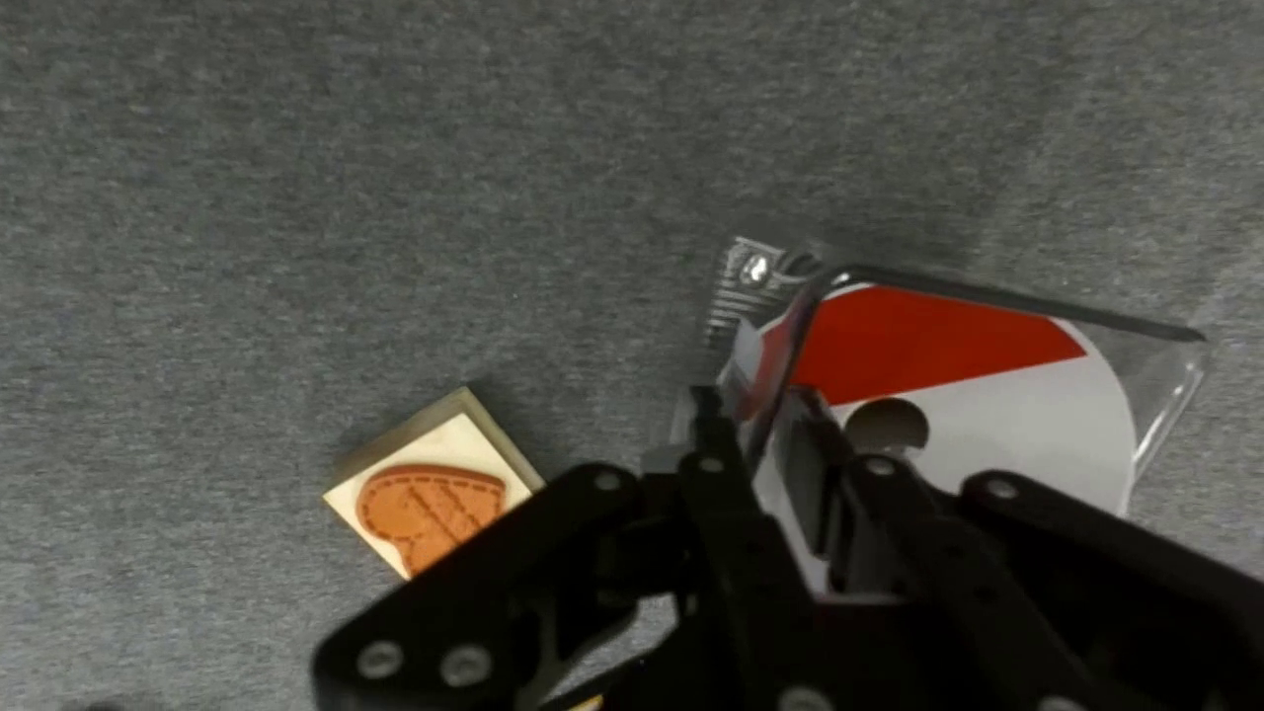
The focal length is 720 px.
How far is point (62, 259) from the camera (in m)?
0.191
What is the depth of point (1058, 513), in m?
0.115
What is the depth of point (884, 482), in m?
0.124
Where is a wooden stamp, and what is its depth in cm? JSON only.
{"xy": [440, 475], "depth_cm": 21.1}
